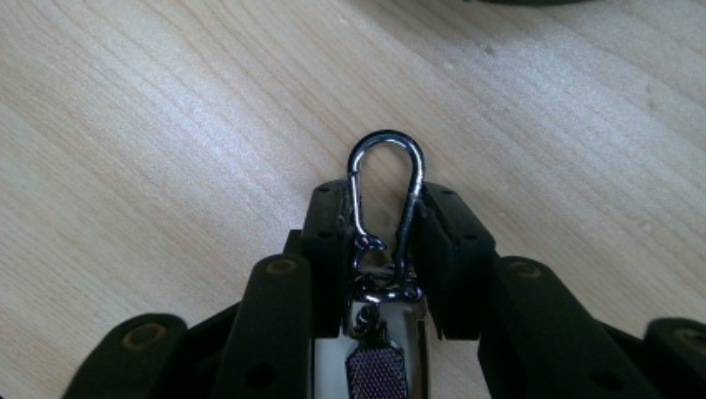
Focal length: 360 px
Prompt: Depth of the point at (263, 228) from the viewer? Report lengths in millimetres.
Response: The range from the camera to the point at (263, 228) is 112 mm.

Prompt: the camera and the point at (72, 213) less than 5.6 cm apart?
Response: Nope.

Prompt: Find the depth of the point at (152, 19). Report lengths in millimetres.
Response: Seen from the camera, the point at (152, 19) lies at a depth of 104 mm.

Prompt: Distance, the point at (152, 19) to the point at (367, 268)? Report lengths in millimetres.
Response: The point at (152, 19) and the point at (367, 268) sit about 94 mm from each other.

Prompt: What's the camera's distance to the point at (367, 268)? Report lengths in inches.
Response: Seen from the camera, the point at (367, 268) lies at a depth of 3.4 in.

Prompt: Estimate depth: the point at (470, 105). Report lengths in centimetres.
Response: The point at (470, 105) is at a depth of 10.2 cm.

